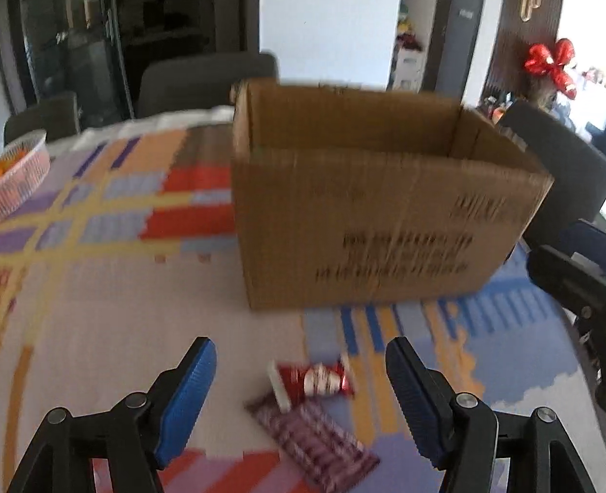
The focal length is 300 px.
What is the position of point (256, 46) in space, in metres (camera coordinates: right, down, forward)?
(-0.200, -0.888, 1.097)

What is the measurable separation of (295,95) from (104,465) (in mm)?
359

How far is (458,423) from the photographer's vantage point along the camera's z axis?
0.06m

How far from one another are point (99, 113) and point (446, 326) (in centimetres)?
189.5

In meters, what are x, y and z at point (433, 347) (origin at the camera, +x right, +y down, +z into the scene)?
(0.117, 0.089, 0.237)

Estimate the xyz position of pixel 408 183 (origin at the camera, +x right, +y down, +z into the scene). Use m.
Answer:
(0.060, -0.037, 0.161)

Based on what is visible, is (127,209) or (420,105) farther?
(127,209)

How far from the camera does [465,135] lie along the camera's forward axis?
0.27 meters

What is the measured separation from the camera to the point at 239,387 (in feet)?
0.68

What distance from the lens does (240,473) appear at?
161 millimetres

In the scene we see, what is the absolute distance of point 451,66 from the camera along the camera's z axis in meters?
2.58

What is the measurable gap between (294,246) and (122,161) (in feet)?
1.42

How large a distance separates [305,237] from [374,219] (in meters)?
0.04

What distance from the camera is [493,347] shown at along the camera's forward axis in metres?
0.23

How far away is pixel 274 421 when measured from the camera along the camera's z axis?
0.604 ft

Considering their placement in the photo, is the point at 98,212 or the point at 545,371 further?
the point at 98,212

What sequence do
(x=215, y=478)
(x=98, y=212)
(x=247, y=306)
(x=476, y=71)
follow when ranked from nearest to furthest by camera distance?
(x=215, y=478) → (x=247, y=306) → (x=98, y=212) → (x=476, y=71)

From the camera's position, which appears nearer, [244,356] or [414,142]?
[244,356]

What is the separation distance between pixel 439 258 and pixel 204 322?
204mm

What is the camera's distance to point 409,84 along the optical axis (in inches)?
120.40

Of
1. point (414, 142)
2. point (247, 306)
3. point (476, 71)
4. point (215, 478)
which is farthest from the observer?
point (476, 71)

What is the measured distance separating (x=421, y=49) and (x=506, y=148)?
3.62m

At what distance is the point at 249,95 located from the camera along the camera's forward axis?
0.25m
